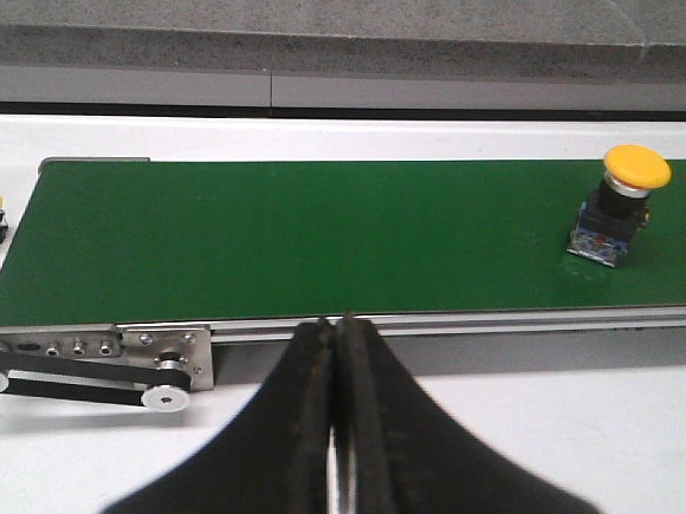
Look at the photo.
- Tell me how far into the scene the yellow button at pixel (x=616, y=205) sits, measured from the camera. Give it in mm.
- Around 364mm.
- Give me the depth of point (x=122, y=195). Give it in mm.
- I'd say 403mm.
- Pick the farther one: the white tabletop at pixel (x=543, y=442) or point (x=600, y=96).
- point (x=600, y=96)
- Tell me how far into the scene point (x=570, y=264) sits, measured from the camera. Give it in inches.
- Its depth is about 15.5in.
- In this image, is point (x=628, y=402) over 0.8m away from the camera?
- No.
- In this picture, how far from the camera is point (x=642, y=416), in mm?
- Roughly 400mm.
